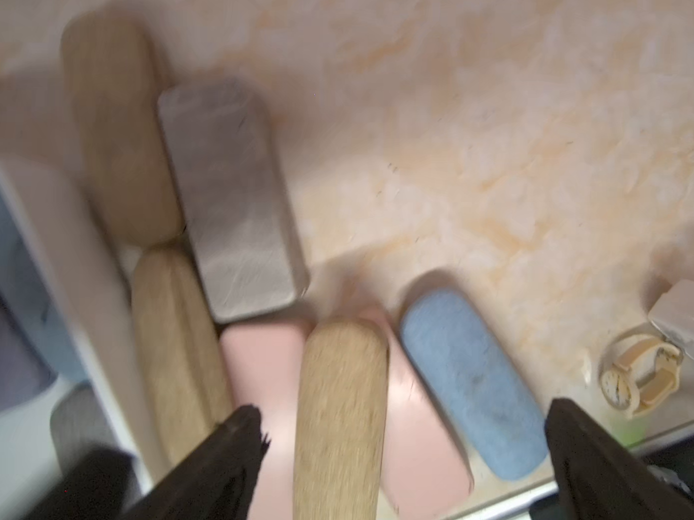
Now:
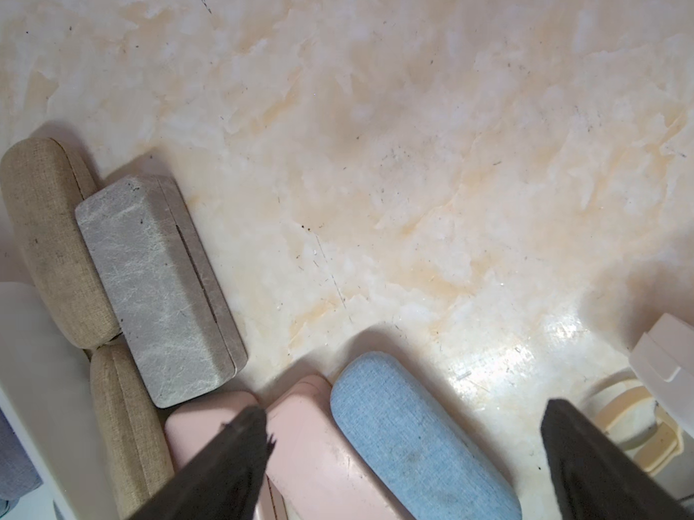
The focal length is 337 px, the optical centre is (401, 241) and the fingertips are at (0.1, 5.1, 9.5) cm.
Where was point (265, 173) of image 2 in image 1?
[361, 108]
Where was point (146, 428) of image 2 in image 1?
[206, 337]
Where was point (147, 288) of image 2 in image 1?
[232, 193]
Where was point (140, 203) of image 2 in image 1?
[243, 105]
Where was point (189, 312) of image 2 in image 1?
[275, 223]
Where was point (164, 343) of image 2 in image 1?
[240, 251]
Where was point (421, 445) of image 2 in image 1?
[485, 370]
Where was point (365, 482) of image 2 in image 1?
[424, 404]
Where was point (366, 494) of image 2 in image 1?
[422, 415]
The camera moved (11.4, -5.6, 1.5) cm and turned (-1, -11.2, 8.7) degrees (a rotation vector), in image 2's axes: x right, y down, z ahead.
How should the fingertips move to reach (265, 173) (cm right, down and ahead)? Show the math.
Same point in image 1: (361, 108)
Lens distortion: small
Corrected for the turn = (361, 108) rotated by (1, 11.2, -8.7) degrees = (407, 105)
Parallax in x = 407 - 265 = 142 px
Pixels from centre = 407 - 401 = 6 px
Depth = (focal length · move right - pixels from centre · move ahead) / parallax = (337 · 11.4 - 6 · 1.5) / 142 = (3841.8 - 9) / 142 = 3832.8 / 142 = 27.0 cm
Right of the camera ≈ -10.9 cm
Down from the camera ≈ -5.2 cm
Offset = (right, down, depth) - fingertips = (-10.9, -5.2, 27.0) - (0.1, 5.1, 9.5) = (-11.0, -10.3, 17.5) cm
Is that point where the fingertips would close? no
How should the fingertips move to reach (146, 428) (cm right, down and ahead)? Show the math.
Same point in image 1: (206, 337)
Lens distortion: small
Corrected for the turn = (206, 337) rotated by (1, 11.2, -8.7) degrees = (301, 344)
Parallax in x = 301 - 146 = 155 px
Pixels from centre = 301 - 401 = -100 px
Depth = (focal length · move right - pixels from centre · move ahead) / parallax = (337 · 11.4 - (-100) · 1.5) / 155 = (3841.8 - (-150)) / 155 = 3991.8 / 155 = 25.8 cm
Right of the camera ≈ -19.7 cm
Down from the camera ≈ 13.4 cm
Offset = (right, down, depth) - fingertips = (-19.7, 13.4, 25.8) - (0.1, 5.1, 9.5) = (-19.8, 8.3, 16.3) cm
Is that point where the fingertips would close? no
